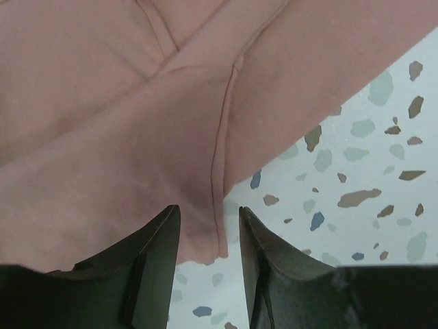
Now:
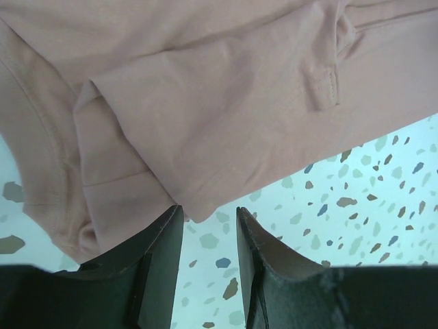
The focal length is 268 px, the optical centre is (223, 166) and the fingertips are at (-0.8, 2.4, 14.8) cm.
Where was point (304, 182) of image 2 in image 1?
[260, 199]
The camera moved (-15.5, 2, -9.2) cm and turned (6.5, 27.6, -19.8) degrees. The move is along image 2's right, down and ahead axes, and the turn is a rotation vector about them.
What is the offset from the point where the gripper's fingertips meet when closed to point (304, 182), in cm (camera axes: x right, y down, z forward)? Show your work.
Same point in image 1: (260, 199)
Lens distortion: small
With the camera's turn undone = (260, 199) rotated by (-6.5, -27.6, 19.8) degrees = (108, 221)
Disparity in x = 108 − 304 = -196 px
Pixels from centre = 108 − 223 = -115 px
Depth = (focal length × move right − pixels from centre × move ahead) / disparity = (268 × (-15.5) − (-115) × (-9.2)) / (-196) = (-4154 − 1058) / (-196) = -5212 / (-196) = 26.6 cm
Right of the camera = (x − centre x) × depth / focal length = (304 − 223) × 26.6 / 268 = 8.0 cm
Down from the camera = (y − centre y) × depth / focal length = (182 − 166) × 26.6 / 268 = 1.6 cm
Offset = (right, down, depth) − fingertips = (8.0, 1.6, 26.6) − (-0.8, 2.4, 14.8) = (8.8, -0.8, 11.8) cm
Would closing now pinch that exact spot? no
